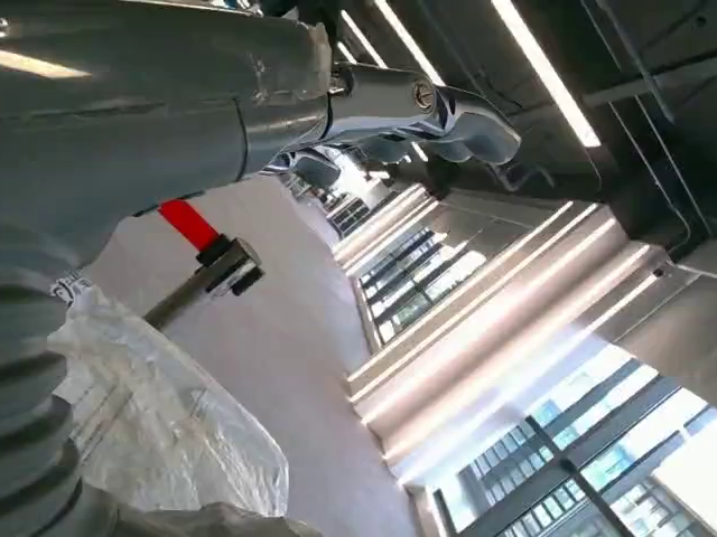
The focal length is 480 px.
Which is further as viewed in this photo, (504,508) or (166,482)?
(504,508)

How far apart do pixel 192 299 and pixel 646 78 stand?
2.590m

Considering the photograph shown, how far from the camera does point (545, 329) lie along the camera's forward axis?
302.1 centimetres

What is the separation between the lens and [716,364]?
233.8 centimetres

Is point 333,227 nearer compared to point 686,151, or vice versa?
point 686,151

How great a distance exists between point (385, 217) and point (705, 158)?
10.119 feet

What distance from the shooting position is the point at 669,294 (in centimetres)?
287.1

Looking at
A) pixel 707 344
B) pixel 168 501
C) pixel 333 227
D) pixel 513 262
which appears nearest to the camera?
pixel 168 501

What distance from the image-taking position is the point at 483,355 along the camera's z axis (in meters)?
3.264

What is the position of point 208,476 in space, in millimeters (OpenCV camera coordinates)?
(-120, 168, 395)

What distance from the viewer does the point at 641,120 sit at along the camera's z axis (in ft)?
9.540

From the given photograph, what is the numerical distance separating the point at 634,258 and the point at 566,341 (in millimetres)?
690

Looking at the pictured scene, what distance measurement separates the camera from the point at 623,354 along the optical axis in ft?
9.641

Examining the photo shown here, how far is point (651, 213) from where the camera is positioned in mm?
3029

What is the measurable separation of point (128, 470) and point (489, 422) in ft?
9.815

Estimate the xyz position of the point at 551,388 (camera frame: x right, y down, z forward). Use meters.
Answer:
(1.260, 0.786, 3.029)

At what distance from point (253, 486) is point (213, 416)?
74mm

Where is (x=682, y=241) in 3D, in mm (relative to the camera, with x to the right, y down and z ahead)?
(2048, -174, 2861)

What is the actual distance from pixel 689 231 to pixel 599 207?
574 mm

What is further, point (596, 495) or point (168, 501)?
point (596, 495)

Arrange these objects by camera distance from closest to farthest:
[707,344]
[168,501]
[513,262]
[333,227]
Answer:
[168,501] < [707,344] < [513,262] < [333,227]

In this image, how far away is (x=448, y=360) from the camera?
10.660 ft

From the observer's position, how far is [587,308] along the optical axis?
2.973 meters
